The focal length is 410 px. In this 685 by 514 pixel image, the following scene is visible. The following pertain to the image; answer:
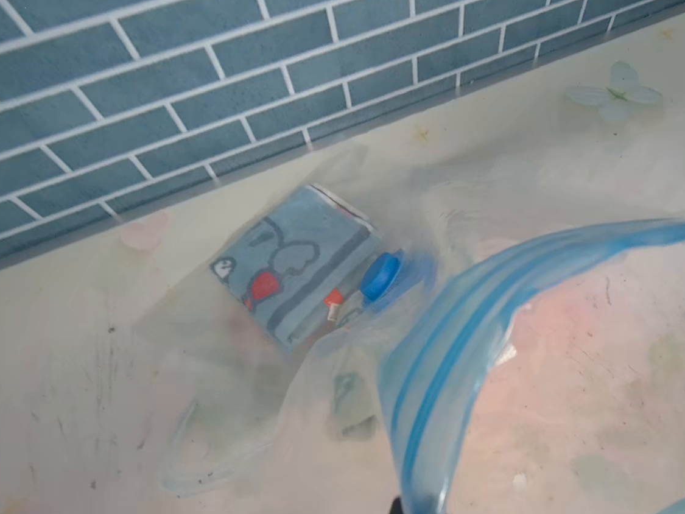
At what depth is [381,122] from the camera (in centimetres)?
52.1

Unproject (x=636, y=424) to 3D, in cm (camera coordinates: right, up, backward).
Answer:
(23.9, -12.8, -29.2)

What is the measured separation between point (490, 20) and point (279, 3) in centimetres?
25.4

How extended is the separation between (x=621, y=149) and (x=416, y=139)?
239 mm

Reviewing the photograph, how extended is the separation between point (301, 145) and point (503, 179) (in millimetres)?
248

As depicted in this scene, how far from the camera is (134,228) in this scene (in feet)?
1.660

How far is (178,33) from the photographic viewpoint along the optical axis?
39.7cm

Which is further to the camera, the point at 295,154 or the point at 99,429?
the point at 295,154

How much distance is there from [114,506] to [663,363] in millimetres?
469

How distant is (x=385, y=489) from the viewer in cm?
31.6

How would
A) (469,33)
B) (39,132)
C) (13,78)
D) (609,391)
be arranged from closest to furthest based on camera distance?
(609,391)
(13,78)
(39,132)
(469,33)

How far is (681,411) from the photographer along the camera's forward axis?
0.288 meters

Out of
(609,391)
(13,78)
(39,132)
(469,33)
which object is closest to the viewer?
(609,391)

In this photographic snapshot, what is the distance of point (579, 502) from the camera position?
0.278 metres

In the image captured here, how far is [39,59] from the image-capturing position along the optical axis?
38.2 cm

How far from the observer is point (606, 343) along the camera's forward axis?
0.326m

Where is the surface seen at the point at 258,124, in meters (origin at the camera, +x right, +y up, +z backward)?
(-0.089, 0.139, -0.493)

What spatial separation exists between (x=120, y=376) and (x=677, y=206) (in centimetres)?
57.1

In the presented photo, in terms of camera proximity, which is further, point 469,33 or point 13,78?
point 469,33

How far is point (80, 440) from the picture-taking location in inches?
15.59

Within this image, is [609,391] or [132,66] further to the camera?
[132,66]

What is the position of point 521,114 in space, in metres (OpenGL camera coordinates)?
(0.223, 0.164, -0.478)

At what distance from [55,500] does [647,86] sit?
0.730 metres
